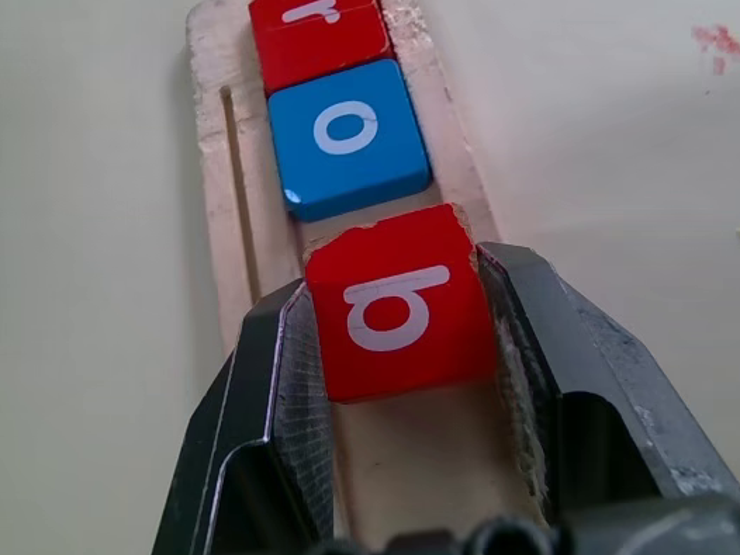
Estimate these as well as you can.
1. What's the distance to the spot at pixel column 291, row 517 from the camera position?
Estimated at 0.069 meters.
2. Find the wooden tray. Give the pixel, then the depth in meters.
column 220, row 172, 0.126 meters
